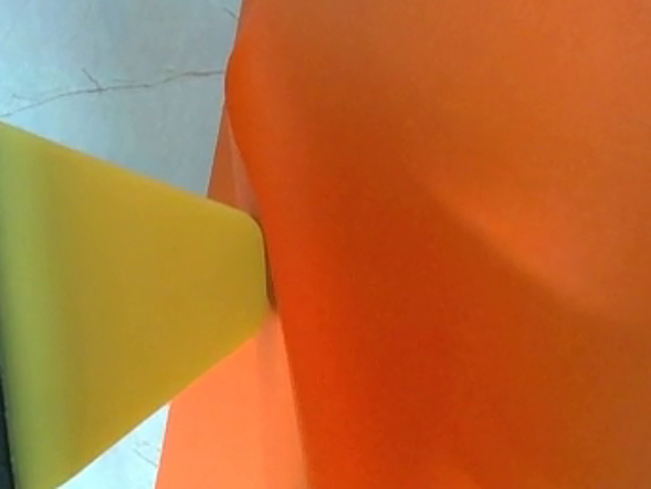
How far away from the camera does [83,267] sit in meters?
0.07

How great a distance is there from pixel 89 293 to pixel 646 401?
7.1 cm

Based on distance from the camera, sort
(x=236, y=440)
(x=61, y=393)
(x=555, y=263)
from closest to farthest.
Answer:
(x=61, y=393) < (x=555, y=263) < (x=236, y=440)

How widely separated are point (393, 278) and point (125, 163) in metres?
0.07

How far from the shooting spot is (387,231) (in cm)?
11.9

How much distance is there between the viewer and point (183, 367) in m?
0.08

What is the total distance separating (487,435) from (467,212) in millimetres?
33

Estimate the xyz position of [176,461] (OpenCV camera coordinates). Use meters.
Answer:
(-0.033, 0.048, 0.161)

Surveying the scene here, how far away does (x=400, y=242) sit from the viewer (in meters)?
0.12

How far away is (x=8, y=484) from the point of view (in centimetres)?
6.3

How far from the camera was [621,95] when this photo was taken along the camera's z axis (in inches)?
3.82

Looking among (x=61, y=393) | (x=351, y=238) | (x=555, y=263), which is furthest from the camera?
(x=351, y=238)

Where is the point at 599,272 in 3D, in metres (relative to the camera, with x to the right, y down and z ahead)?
(0.036, 0.004, 0.099)

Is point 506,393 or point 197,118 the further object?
point 197,118

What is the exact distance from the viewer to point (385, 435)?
0.12 meters

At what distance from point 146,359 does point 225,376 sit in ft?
0.24

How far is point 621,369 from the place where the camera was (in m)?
0.10

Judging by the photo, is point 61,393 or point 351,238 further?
point 351,238

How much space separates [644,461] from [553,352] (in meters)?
0.02

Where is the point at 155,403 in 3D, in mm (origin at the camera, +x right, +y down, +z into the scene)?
(-18, 17, 77)

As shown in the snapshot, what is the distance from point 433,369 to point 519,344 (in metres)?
0.01

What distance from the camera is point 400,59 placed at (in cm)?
11.7
